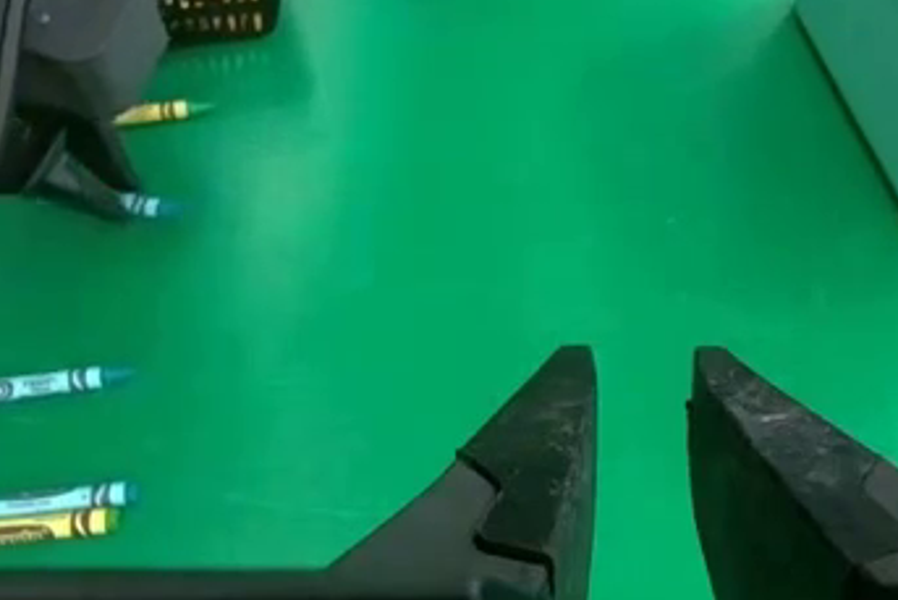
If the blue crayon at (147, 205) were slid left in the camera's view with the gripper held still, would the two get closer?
No
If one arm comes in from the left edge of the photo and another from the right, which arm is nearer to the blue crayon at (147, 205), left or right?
Left
